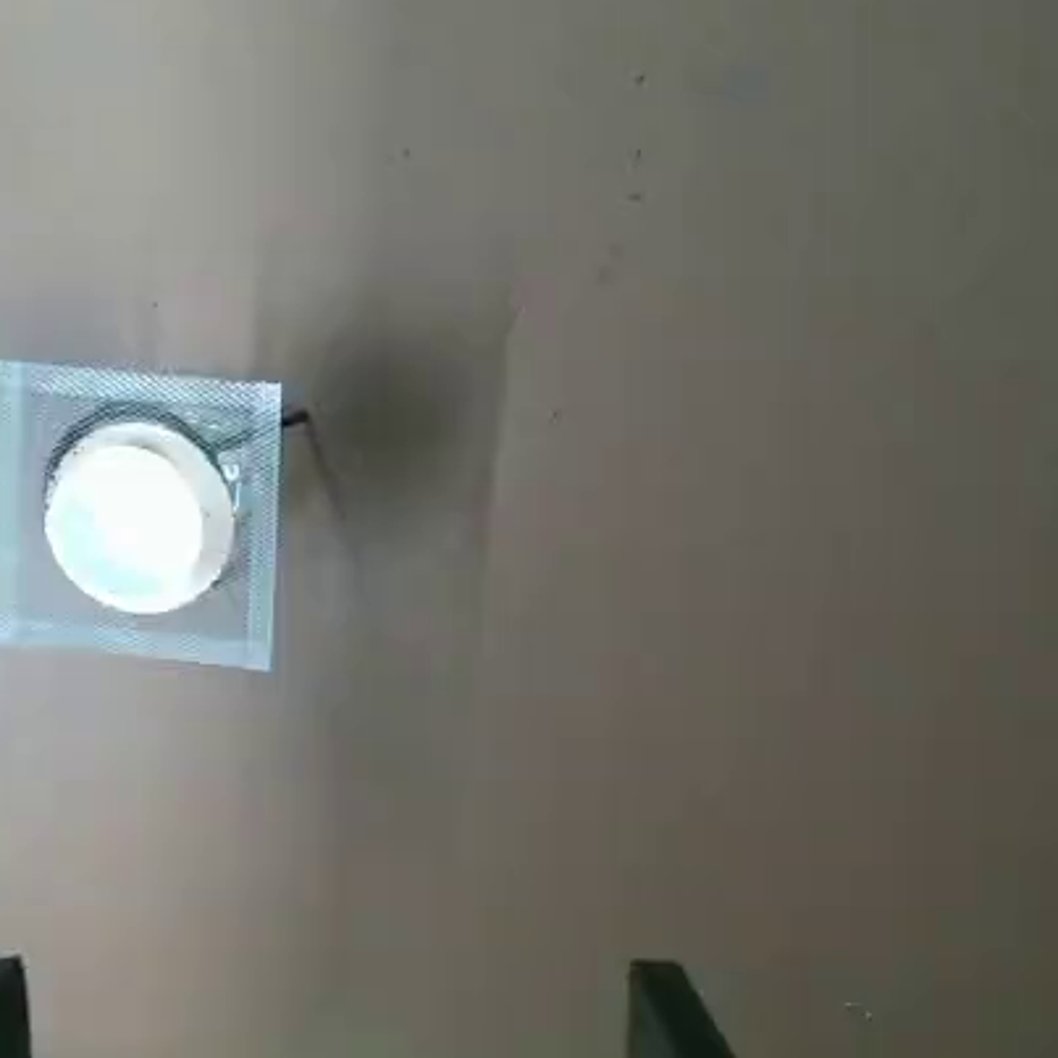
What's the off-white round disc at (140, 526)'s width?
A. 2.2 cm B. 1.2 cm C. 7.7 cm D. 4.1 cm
C.
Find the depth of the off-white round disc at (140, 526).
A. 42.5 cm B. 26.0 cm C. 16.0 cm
A.
